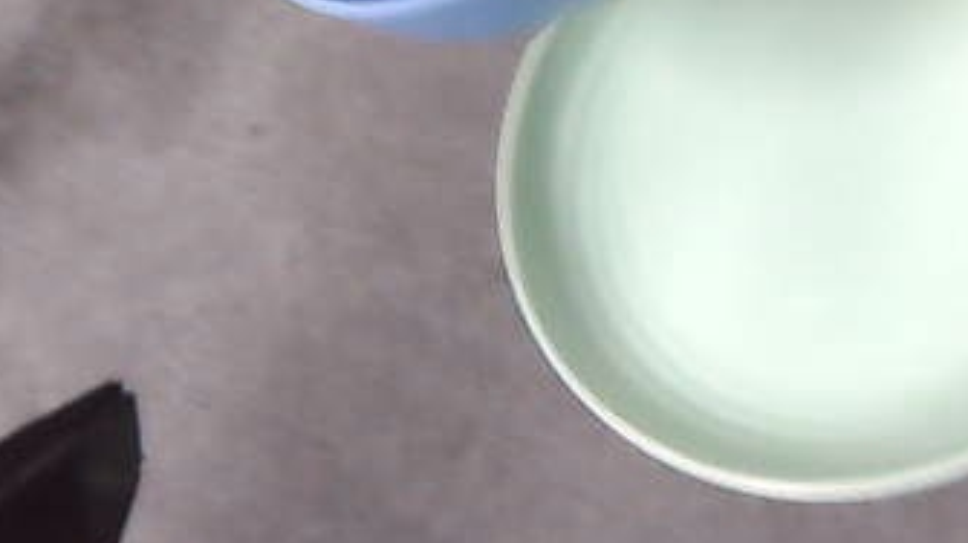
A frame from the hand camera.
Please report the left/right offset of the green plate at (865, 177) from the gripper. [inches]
2.9 right

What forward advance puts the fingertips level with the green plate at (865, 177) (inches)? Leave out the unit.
9.0

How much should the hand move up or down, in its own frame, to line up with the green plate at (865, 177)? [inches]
3.1 down

